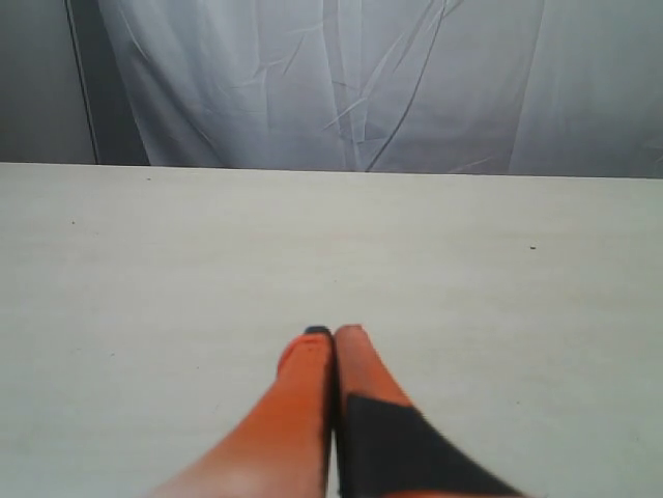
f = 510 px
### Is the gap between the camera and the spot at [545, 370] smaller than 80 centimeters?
Yes

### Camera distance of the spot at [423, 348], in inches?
15.9 inches

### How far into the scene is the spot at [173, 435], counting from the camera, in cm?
32.5 centimeters

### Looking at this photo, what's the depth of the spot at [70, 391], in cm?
35.2 centimeters

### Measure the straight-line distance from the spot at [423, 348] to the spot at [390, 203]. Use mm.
262 millimeters

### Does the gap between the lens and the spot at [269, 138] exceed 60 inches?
No

